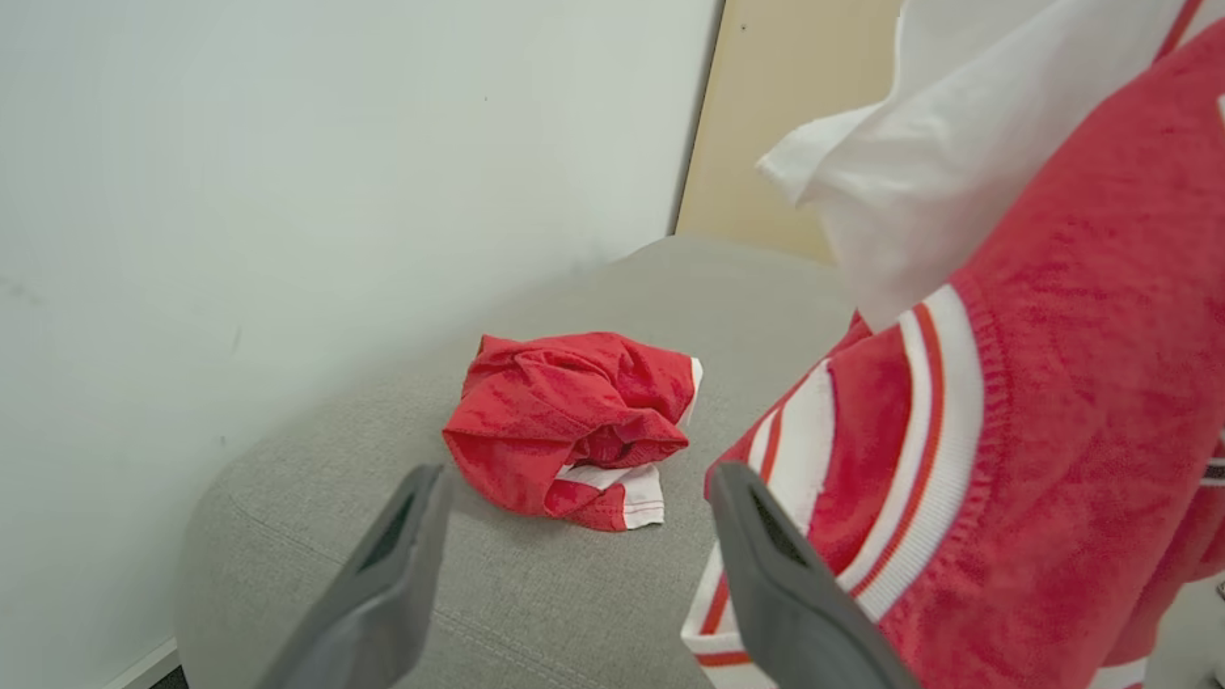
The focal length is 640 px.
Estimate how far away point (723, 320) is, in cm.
73.1
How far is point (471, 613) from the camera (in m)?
0.37
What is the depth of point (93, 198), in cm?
42.9
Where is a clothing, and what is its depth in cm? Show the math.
Location: (561, 432)
Edge pixels: (462, 400), (681, 448)
Span in the image = √((681 − 462)² + (448 − 400)²) = 224 px
True span ≈ 14.5 cm
Depth = focal length × true span / span in the image = 640 × 14.5 / 224 = 41.4 cm
